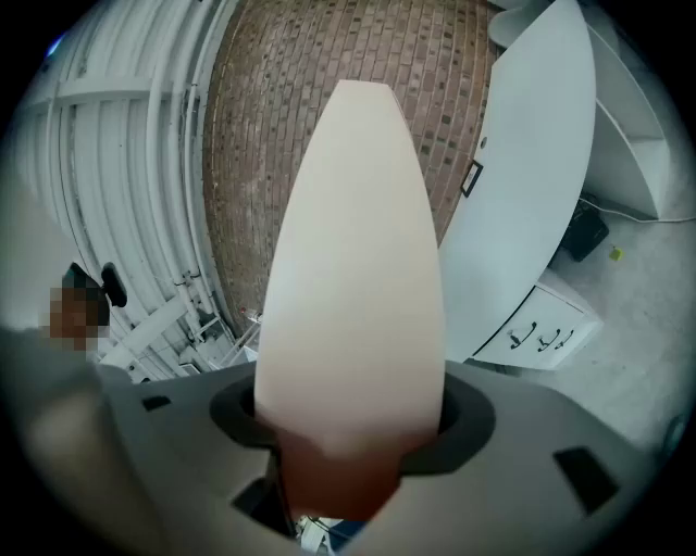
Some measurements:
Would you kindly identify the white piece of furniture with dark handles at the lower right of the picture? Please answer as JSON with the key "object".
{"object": "drawer unit"}

how far is the spot at (355, 272) from the spot at pixel (238, 242) in real life
(Unit: cm) No need to be exact.
approximately 146 centimetres

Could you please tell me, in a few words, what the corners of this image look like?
Dark, with heavy vignetting

Depth estimate for the spot at (355, 272), please. (Unit: cm) No need to be exact.
approximately 7 centimetres

Which is nearest the camera out of the spot at pixel (444, 226) and the spot at pixel (241, 242)?
the spot at pixel (444, 226)

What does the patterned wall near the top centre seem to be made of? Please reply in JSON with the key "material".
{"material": "brick"}

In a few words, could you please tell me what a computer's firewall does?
Filters network traffic

